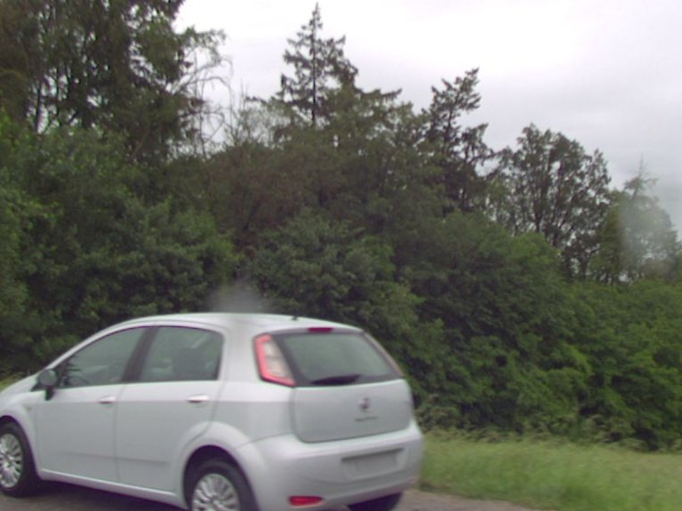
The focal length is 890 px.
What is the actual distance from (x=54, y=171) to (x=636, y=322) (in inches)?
1994

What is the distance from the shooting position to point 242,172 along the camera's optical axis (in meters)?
45.7

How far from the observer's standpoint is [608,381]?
6008cm

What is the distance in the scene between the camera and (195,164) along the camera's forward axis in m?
50.8

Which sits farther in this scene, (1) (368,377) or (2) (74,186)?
(2) (74,186)

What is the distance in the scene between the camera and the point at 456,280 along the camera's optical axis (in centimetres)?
5404

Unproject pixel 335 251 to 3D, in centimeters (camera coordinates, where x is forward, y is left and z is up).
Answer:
(4298, 25, 18)

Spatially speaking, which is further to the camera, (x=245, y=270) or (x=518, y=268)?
(x=518, y=268)

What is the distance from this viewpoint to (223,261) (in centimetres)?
3674

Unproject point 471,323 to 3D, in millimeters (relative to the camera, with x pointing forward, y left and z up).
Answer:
(51638, -7651, -3895)

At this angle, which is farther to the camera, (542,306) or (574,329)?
(574,329)

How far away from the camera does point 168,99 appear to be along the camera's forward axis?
42755 mm

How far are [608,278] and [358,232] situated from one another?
41.1m

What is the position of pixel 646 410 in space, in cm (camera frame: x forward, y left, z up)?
(6288, -2169, -1065)

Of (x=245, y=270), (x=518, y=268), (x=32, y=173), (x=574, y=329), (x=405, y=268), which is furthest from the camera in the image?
(x=574, y=329)

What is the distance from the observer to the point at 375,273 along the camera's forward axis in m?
47.4

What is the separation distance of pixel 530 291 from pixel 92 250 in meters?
30.5

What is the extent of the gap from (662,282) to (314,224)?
43.8 m

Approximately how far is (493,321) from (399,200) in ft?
28.8

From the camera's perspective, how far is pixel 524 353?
5481 cm

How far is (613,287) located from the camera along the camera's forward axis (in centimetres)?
7899

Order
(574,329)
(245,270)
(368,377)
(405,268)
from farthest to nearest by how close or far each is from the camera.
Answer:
1. (574,329)
2. (405,268)
3. (245,270)
4. (368,377)

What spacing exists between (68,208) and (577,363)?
3487cm
